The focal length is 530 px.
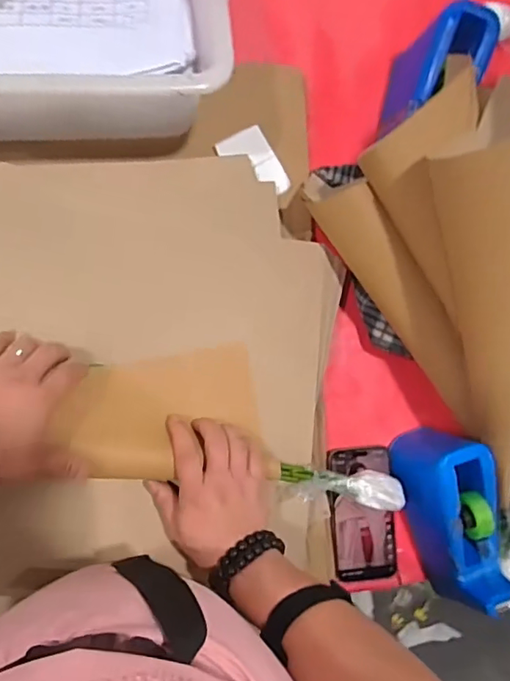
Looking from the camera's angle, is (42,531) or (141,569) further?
(42,531)

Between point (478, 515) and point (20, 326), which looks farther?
point (478, 515)

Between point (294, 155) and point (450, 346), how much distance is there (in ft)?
0.95

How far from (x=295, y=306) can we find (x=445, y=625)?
1338 millimetres

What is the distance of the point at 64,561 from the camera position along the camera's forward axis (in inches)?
20.88

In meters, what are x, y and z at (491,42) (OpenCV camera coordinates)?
(0.258, -0.326, 0.630)

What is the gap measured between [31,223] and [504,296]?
1.557 ft

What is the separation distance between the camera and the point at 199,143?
62.5cm

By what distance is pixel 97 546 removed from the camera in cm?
52.8

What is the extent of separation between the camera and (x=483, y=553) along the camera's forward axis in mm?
585

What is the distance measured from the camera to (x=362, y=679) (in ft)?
1.21

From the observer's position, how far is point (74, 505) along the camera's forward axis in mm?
536

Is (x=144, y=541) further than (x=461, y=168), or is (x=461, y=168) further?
(x=144, y=541)

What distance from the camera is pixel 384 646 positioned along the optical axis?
0.38 meters

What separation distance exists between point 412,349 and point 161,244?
1.014 ft

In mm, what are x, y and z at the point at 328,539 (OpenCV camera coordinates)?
(87, 238, 617)

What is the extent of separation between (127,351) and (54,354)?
0.09 meters

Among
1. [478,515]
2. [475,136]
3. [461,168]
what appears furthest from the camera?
[478,515]

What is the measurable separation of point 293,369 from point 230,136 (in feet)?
0.92

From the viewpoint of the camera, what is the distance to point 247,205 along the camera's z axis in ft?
2.04

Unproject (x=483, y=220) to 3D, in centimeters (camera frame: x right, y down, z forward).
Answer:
(19.9, -10.4, 48.9)

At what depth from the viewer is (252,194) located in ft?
2.05

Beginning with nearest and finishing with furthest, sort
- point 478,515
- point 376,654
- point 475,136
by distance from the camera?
point 376,654 < point 475,136 < point 478,515
